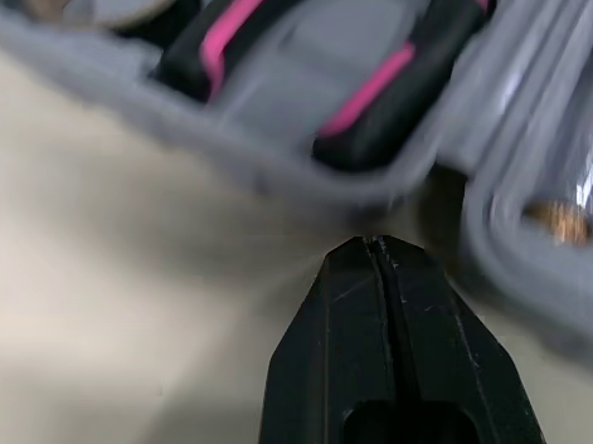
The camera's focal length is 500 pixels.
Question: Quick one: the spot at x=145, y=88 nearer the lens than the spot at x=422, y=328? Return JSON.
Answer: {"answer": false}

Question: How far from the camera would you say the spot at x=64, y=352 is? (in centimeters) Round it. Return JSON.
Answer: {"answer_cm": 9}

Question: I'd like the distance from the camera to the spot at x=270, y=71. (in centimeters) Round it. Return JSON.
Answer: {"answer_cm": 11}

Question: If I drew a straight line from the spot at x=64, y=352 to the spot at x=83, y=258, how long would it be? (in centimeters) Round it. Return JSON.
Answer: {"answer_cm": 2}

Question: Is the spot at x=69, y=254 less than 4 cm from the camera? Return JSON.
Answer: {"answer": false}

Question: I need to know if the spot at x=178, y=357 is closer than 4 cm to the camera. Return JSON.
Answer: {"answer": false}

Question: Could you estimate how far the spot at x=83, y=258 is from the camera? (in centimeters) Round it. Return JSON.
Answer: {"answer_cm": 10}

